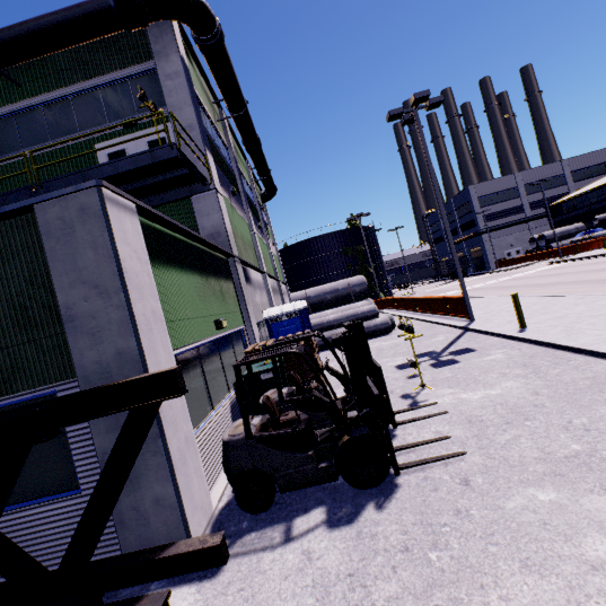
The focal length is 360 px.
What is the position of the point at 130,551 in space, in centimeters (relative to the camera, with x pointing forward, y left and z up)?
(478, 230, -330)

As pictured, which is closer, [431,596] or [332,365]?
[431,596]

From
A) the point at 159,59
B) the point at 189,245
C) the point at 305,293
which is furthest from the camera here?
the point at 305,293

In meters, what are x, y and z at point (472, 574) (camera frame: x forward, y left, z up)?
(3.42, -1.57, -2.52)

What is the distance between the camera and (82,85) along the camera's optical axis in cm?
1309

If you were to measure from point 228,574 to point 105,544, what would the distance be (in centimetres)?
205

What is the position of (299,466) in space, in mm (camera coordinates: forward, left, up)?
(5352, 55, -2410)

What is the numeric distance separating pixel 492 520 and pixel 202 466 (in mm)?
4025

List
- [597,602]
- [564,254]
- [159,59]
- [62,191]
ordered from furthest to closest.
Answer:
[564,254] > [159,59] > [62,191] > [597,602]

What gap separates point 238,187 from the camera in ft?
67.7

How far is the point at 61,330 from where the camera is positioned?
5006mm

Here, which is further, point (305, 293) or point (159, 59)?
point (305, 293)

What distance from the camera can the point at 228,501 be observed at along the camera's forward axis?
19.5 ft

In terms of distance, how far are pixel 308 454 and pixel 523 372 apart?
5.86 meters

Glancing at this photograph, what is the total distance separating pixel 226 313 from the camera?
34.5 feet

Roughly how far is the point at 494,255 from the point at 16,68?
212ft

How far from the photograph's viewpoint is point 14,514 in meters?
5.05

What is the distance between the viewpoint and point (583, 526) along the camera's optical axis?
3.66m

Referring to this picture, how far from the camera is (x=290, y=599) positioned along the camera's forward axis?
3.65m

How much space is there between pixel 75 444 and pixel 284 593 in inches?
135

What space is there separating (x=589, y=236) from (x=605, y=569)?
5436 cm

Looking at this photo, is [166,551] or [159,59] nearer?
[166,551]

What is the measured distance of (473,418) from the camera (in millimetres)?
6727
